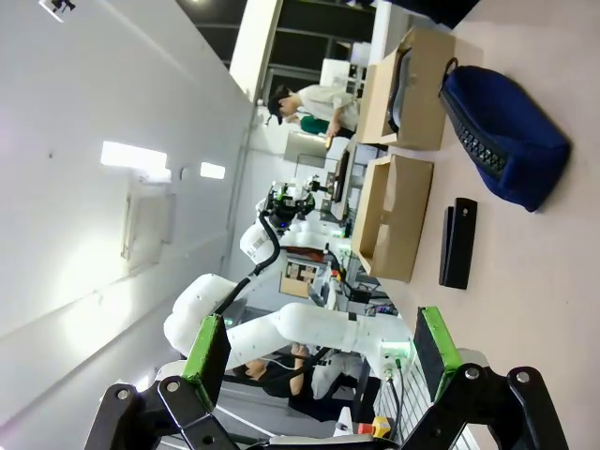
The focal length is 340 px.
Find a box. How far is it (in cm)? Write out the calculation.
Position in the image: (390, 216)
Opposite edges: (377, 276), (403, 157)
Size in pixels = √((403 − 377)² + (276 − 157)²) = 122 px
Actual size ≈ 23.2 cm
Distance = focal length × actual size ÷ size in pixels = 340 × 23.2 ÷ 122 = 64.7 cm
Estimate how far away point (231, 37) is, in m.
4.90
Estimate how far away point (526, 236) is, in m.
0.30
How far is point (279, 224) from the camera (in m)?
1.15
